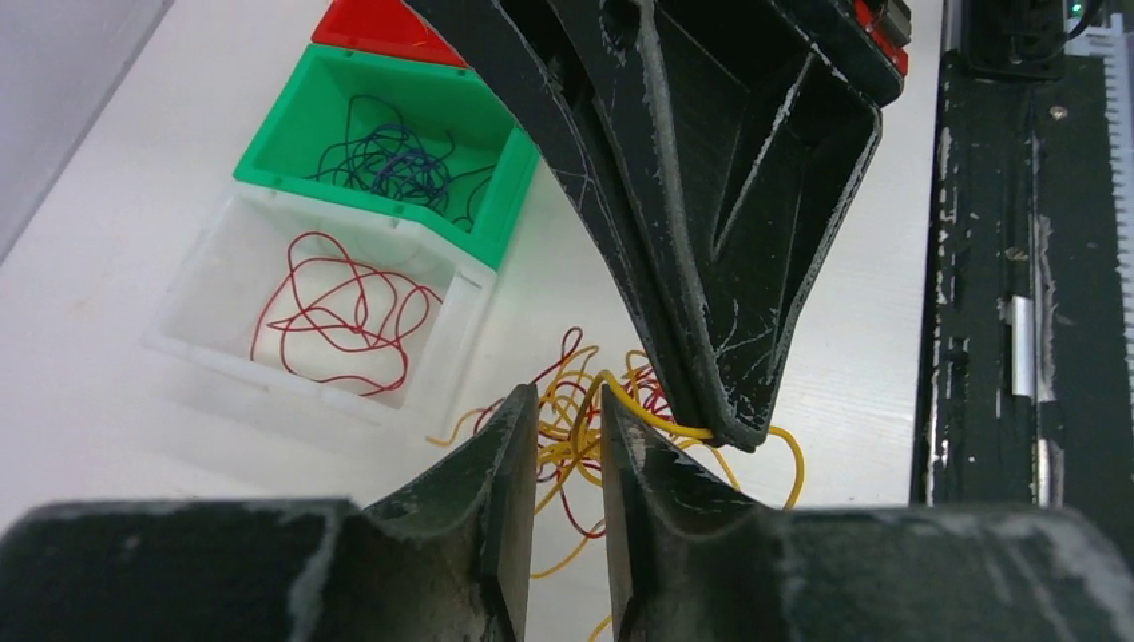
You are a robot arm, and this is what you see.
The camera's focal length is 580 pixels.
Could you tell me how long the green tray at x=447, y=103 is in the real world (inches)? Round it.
Roughly 7 in.
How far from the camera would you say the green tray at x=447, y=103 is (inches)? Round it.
Maybe 16 in.
